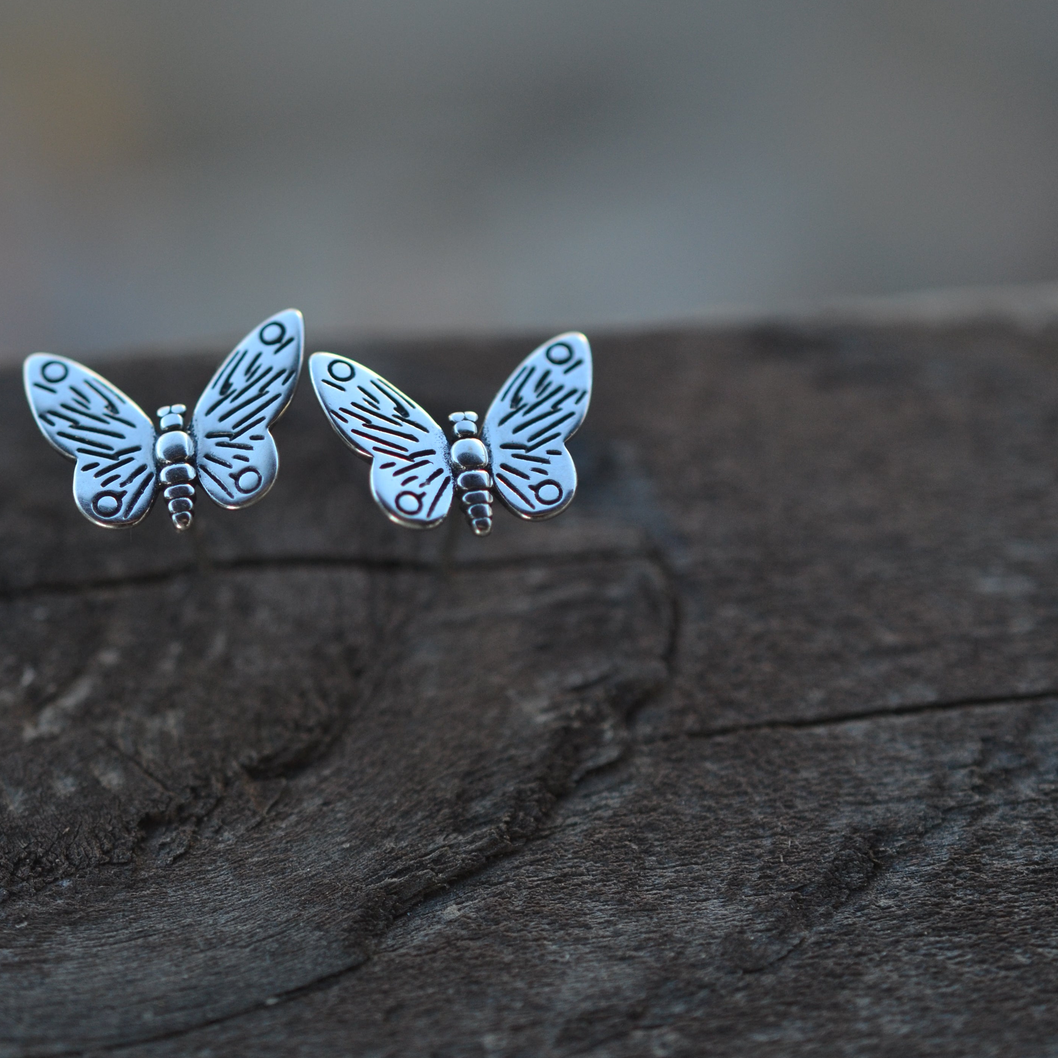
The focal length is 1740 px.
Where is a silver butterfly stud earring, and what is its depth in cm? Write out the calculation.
Location: (472, 449)
Endpoints: (339, 435), (577, 428)
Apparent size = sqrt((577 - 339)^2 + (435 - 428)^2) = 238 px
Actual size ≈ 1.1 cm
Distance = focal length * actual size / apparent size = 1740 * 1.1 / 238 = 8.0 cm
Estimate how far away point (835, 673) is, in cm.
7.6
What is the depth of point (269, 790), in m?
0.072
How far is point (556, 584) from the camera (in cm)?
8.1
